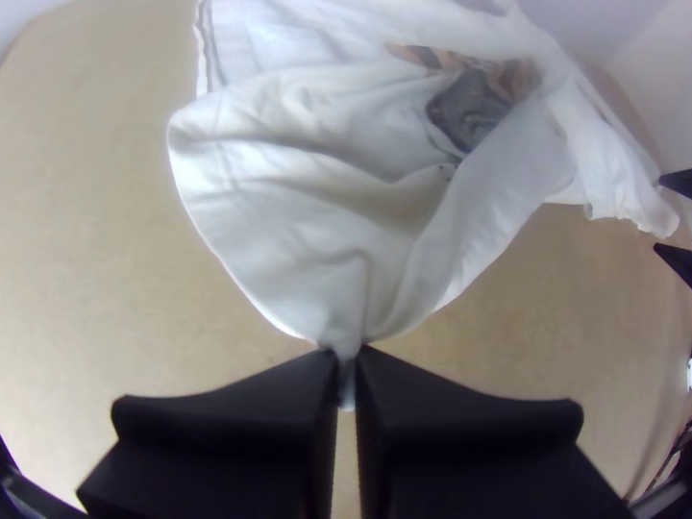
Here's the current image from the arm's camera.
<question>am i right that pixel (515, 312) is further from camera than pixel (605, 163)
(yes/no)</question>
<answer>no</answer>
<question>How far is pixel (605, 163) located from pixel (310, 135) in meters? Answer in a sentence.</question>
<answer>The actual distance between pixel (605, 163) and pixel (310, 135) is close to 0.298 metres.</answer>
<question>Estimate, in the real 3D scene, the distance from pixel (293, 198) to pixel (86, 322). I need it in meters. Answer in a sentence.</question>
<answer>The 3D distance between pixel (293, 198) and pixel (86, 322) comes to 0.141 metres.</answer>
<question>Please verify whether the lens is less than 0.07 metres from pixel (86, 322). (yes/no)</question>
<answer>no</answer>
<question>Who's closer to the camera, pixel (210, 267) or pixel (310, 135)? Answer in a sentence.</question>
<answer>Between pixel (310, 135) and pixel (210, 267), the nearer to the camera turns out to be pixel (210, 267).</answer>
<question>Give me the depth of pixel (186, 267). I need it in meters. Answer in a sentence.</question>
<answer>The estimated depth of pixel (186, 267) from the camera is 0.169 metres.</answer>
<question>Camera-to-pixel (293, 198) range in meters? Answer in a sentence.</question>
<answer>The camera is separated from pixel (293, 198) by 0.180 metres.</answer>
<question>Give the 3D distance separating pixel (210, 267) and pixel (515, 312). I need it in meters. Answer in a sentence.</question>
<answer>Pixel (515, 312) lies at a distance from pixel (210, 267) of about 0.207 metres.</answer>
